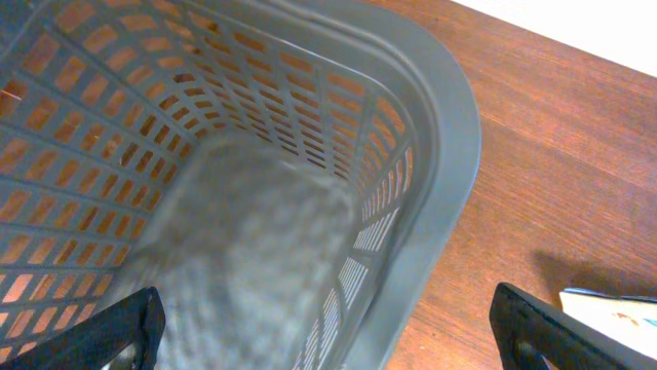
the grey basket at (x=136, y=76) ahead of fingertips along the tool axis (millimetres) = 253
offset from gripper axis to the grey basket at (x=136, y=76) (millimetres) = left: 182, then up: 28
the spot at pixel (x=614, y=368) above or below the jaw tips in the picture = below
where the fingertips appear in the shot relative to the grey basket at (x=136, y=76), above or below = below
